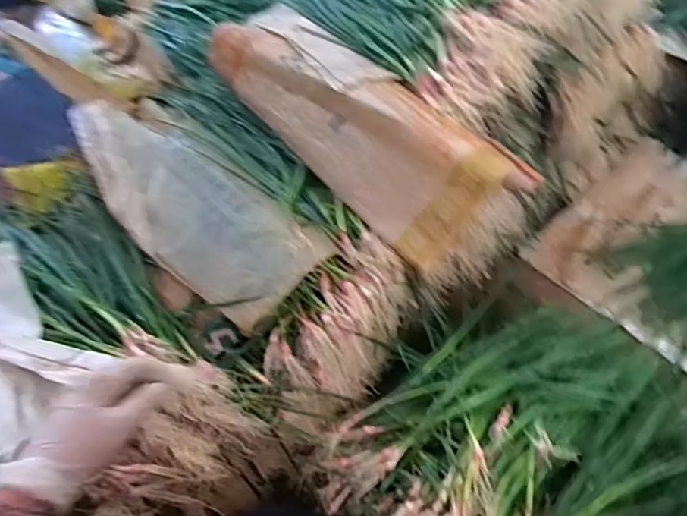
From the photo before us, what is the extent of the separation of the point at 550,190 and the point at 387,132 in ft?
1.775

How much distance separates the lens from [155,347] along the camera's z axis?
0.806m

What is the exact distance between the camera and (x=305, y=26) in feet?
3.378

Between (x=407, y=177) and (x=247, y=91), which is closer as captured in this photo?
(x=407, y=177)

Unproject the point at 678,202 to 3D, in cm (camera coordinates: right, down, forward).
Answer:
(84.5, -14.1, 127.8)

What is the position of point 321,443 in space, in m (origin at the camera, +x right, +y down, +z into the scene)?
(-0.028, 0.273, 0.786)

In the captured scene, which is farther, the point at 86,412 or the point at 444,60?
the point at 444,60

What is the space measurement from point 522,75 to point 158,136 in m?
0.619

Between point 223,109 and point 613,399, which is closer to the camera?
point 613,399

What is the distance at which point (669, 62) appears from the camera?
134.0 cm

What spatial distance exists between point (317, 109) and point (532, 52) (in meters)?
0.367

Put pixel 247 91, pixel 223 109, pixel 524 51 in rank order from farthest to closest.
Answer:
pixel 223 109 → pixel 247 91 → pixel 524 51

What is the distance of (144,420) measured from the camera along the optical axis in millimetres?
687

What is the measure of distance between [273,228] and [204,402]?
29.3 centimetres

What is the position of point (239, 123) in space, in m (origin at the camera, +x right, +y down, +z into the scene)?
(-0.190, -0.254, 1.133)

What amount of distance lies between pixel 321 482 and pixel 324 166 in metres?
0.525

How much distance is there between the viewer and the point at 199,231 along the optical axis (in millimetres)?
878

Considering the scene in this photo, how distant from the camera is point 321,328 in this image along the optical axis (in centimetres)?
81.3

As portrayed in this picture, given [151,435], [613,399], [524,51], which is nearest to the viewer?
[151,435]

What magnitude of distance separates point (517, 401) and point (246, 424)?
397 mm

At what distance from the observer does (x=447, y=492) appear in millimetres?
692

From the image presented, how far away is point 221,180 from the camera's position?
36.05 inches

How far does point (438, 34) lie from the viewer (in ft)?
3.065
